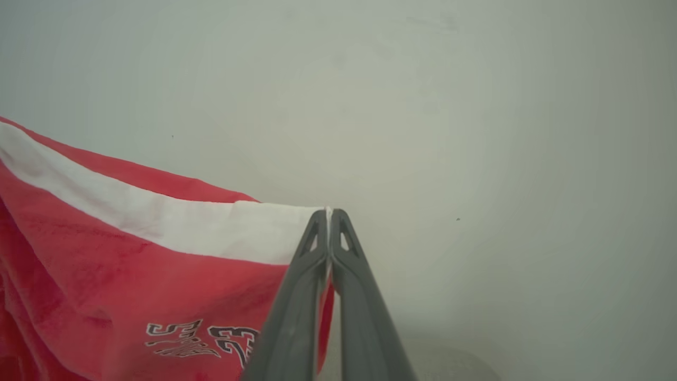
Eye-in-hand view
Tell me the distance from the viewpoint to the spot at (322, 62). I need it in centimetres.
About 41.1 centimetres.
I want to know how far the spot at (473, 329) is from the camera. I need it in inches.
About 22.6 inches.
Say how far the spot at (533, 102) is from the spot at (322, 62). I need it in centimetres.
About 32.9 centimetres.
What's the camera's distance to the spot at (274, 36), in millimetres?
About 401 millimetres.
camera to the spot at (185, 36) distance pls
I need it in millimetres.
About 422 millimetres.
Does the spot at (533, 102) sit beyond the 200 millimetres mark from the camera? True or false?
True.
